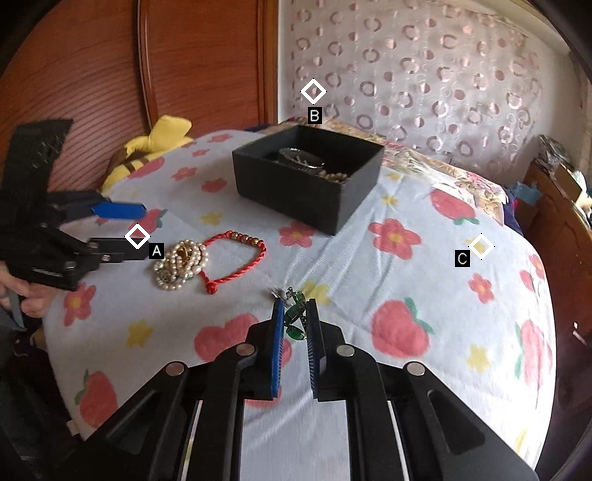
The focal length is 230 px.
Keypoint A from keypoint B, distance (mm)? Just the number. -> 2159
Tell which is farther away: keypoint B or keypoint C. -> keypoint B
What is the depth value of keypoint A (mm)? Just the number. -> 209
